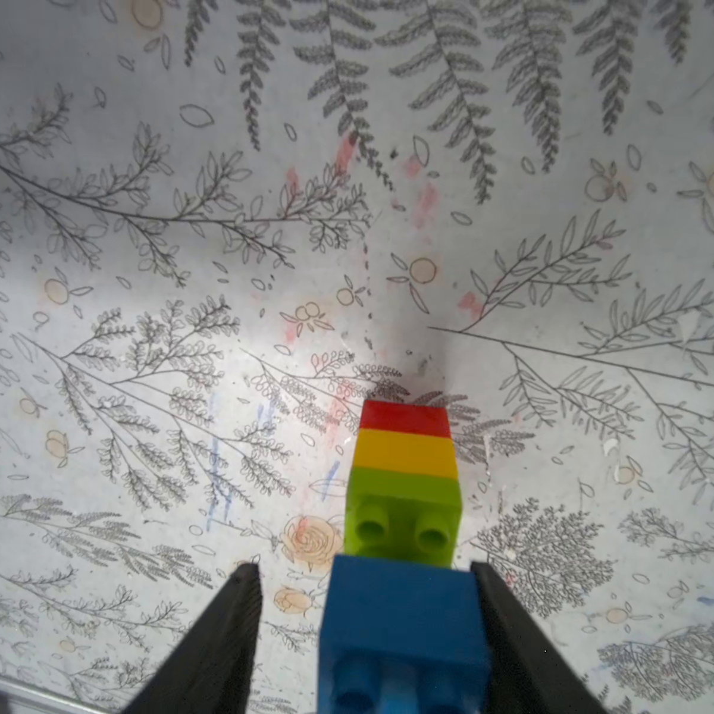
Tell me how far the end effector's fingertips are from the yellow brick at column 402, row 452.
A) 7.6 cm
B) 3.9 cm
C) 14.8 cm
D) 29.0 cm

B

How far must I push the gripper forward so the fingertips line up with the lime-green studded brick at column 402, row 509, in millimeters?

16 mm

